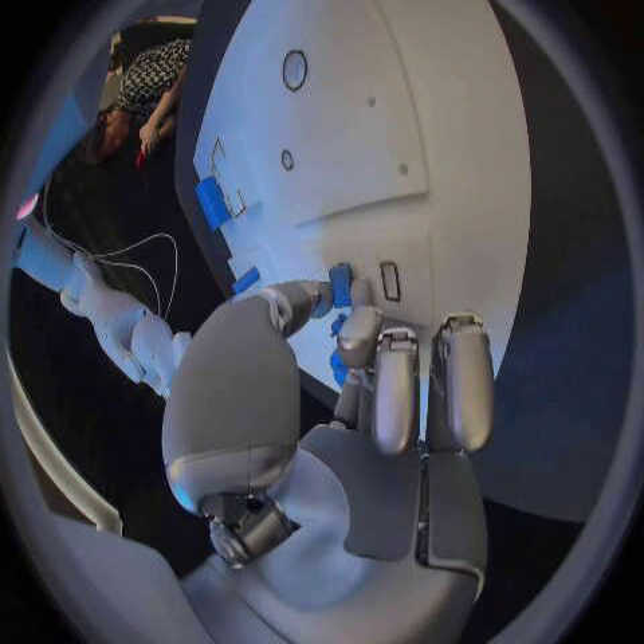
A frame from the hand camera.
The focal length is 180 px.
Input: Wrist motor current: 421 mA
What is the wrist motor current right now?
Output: 421 mA
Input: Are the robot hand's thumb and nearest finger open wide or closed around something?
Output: They are closed together around a small blue piece.
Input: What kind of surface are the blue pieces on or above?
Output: A white board with dark-outlined shapes
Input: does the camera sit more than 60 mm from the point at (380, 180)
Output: Yes.
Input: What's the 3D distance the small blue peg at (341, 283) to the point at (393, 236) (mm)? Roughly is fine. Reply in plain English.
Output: Just about 44 mm.
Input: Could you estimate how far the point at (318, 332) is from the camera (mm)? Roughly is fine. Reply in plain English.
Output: Approximately 229 mm.
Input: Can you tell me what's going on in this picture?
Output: A grey robot hand is pinching a small blue piece over a white board with outlined shapes, while a person is visible in the background.
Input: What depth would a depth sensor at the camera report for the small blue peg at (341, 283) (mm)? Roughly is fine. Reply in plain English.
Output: Looks like 125 mm.
